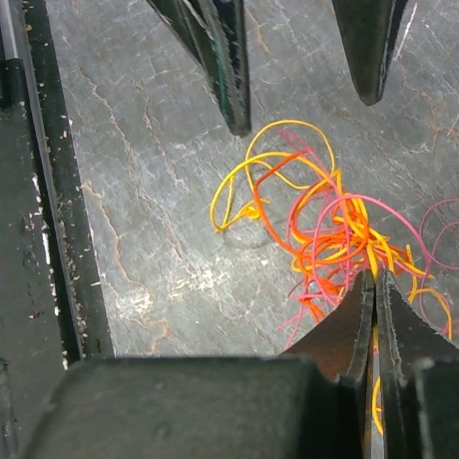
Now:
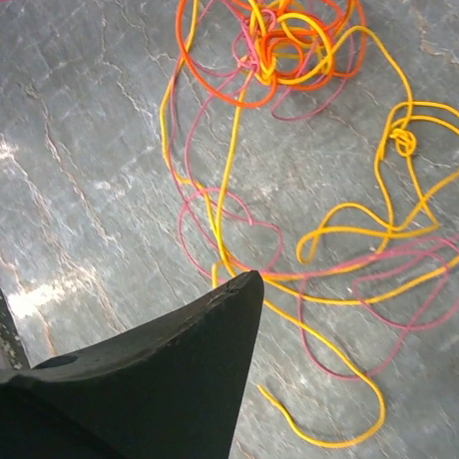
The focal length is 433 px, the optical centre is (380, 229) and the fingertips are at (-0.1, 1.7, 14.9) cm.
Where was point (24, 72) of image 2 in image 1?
[136, 73]
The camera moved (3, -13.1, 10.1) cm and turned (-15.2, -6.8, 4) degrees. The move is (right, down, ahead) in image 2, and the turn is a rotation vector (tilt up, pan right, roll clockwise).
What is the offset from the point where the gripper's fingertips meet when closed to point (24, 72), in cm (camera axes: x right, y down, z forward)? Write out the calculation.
Match in image 1: (136, 73)
Lens distortion: small
Corrected for the turn = (136, 73) rotated by (15.2, 6.8, -4) degrees = (158, -40)
Parallax in x = 158 - 24 = 134 px
Pixels from centre = 158 - 380 = -222 px
Depth = (focal length * move right - pixels from centre * move ahead) / parallax = (433 * 3 - (-222) * 10.1) / 134 = (1299 - (-2242.2)) / 134 = 3541.2 / 134 = 26.4 cm
Right of the camera: about -22.0 cm
Down from the camera: about -9.7 cm
From the fingertips = (right, down, depth) - fingertips = (-22.0, -9.7, 26.4) - (-0.1, 1.7, 14.9) = (-21.9, -11.4, 11.5) cm
Between the fingers? no
